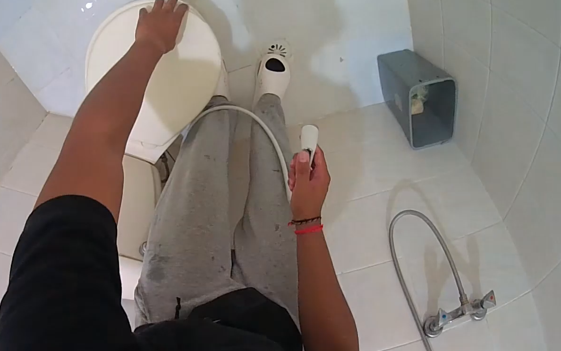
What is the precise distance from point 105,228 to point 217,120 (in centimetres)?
76.8

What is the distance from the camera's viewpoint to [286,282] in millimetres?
580

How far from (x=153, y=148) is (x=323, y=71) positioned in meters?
0.747

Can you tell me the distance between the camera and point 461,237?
0.777 metres

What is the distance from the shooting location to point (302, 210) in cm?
50.8

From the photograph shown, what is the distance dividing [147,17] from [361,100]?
3.145ft

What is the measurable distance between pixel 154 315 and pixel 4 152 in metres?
0.922

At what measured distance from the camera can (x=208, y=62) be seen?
679mm

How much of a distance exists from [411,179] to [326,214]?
0.359 m

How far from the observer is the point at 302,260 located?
1.648 feet

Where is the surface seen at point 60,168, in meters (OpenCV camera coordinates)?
(-0.236, -0.014, 0.250)

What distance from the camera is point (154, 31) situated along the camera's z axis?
46.8 centimetres

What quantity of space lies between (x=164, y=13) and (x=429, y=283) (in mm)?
943

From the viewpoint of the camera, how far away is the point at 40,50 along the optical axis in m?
0.860

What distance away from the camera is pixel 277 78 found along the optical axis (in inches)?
43.45

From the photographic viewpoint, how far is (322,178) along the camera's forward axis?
1.695 ft

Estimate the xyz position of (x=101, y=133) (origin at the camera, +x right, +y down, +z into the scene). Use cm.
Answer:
(-20.3, -5.4, 28.7)

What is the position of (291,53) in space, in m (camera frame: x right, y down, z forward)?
(0.063, -0.487, 1.100)
